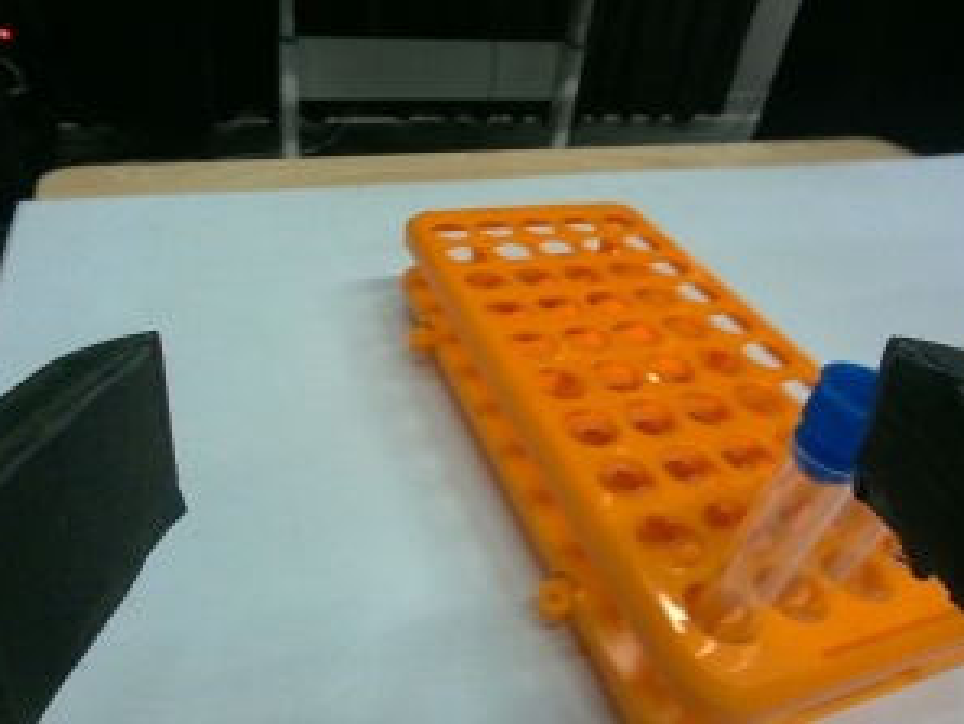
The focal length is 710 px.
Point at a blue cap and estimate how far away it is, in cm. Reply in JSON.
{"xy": [832, 426], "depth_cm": 14.5}
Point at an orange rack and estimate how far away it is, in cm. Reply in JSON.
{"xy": [631, 384], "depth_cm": 25.0}
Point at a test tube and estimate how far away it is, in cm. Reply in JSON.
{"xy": [800, 504], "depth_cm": 16.1}
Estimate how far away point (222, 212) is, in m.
0.41
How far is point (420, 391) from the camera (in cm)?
30.4
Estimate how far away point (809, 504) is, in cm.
16.0
